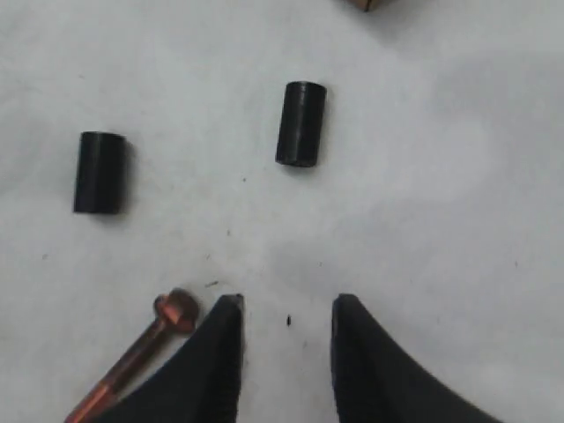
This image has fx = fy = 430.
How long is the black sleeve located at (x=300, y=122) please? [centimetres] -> approximately 3.7 cm
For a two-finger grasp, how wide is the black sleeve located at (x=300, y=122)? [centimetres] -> approximately 1.8 cm
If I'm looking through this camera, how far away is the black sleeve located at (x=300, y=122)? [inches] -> approximately 7.3 in
